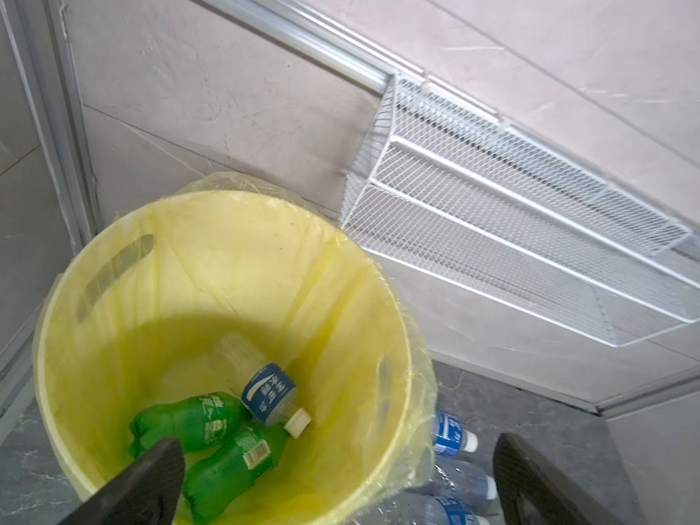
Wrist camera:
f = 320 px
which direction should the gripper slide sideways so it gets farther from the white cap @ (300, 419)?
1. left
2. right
2. right
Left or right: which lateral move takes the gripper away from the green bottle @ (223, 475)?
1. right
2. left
1. right
